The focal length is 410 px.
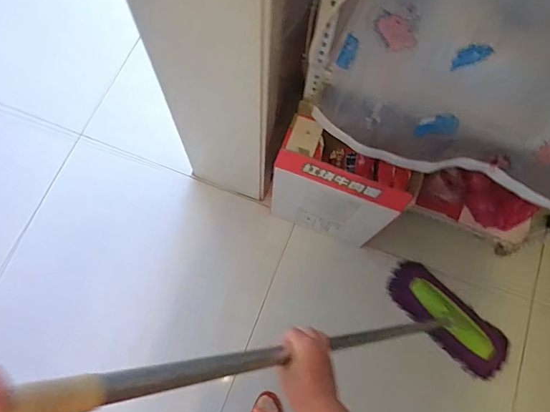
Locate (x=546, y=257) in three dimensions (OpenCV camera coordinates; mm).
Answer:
(853, 161, 1301)

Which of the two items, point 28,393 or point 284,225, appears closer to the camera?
point 28,393

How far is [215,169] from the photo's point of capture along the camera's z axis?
128.1 cm

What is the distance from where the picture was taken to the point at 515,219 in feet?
3.992

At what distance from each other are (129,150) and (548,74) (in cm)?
124.4

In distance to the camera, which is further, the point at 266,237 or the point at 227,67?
the point at 266,237

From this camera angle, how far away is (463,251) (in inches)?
50.85

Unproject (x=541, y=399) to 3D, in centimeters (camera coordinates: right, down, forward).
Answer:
(91.7, 66.6, 142.1)

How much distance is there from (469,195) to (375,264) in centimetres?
34.7

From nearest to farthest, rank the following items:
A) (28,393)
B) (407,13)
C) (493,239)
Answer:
(28,393) → (407,13) → (493,239)

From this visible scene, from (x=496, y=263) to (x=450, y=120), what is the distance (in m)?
0.740

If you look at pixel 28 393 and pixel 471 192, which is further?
pixel 471 192

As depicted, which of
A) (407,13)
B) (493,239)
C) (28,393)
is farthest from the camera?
(493,239)

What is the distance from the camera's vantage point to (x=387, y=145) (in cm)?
85.0

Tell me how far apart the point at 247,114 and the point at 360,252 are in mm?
560

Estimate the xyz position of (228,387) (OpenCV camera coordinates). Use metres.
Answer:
(-0.134, 0.519, 1.181)

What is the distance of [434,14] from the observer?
68.5cm

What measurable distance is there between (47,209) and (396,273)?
1126 mm

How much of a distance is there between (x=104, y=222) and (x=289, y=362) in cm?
108.7

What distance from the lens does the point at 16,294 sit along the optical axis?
125.4 cm

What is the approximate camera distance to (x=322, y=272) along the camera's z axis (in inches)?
52.13

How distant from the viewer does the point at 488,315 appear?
1.256m

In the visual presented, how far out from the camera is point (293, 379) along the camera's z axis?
48.8cm
